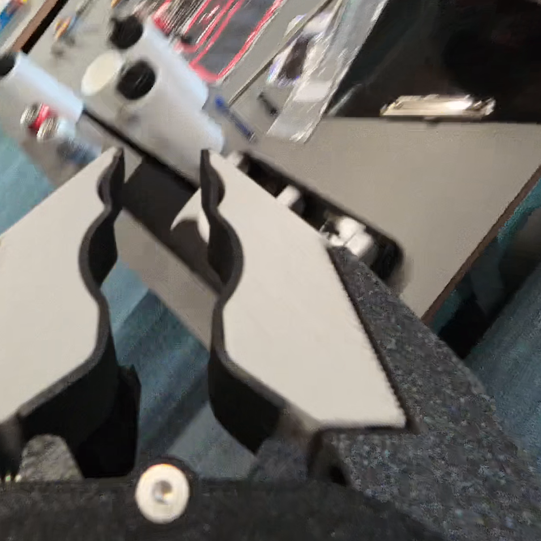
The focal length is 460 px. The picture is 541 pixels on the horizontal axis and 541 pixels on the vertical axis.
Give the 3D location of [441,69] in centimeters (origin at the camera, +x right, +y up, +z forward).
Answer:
(21.2, 26.9, 61.9)

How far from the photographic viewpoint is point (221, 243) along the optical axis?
105 mm

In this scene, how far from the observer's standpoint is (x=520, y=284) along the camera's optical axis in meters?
1.257

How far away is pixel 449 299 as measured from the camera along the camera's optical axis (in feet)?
4.274

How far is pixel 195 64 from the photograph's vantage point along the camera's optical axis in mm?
806

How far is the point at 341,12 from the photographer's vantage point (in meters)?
0.708

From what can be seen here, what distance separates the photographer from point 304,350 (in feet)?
0.258

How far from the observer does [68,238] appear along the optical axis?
8.8 cm

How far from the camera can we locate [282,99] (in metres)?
0.707

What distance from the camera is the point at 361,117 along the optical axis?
2.121 ft
